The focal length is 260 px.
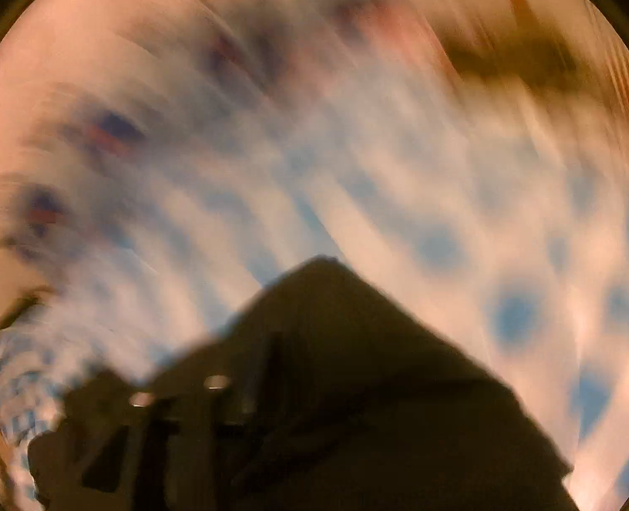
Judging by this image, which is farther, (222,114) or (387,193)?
(222,114)

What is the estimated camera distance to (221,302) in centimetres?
33.2

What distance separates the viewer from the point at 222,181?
0.437 m

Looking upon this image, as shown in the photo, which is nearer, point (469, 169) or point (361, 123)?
point (469, 169)

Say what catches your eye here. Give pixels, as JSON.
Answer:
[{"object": "dark sleeve fabric", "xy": [353, 409]}]

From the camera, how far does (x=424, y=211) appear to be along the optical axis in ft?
0.915

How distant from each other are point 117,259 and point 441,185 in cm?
60.5

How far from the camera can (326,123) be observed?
472mm

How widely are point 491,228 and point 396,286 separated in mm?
115

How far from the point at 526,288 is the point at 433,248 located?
0.109 meters

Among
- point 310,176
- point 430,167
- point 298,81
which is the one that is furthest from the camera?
point 298,81

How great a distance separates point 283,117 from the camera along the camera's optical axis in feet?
1.740

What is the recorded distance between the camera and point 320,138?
455mm

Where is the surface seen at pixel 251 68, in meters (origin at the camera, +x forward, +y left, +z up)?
(0.615, 0.185, 0.569)

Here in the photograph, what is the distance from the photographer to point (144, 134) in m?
0.566

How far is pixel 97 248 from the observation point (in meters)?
0.675

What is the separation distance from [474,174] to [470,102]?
0.219 metres

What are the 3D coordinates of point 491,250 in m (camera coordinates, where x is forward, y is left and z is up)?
(0.199, -0.164, 0.007)
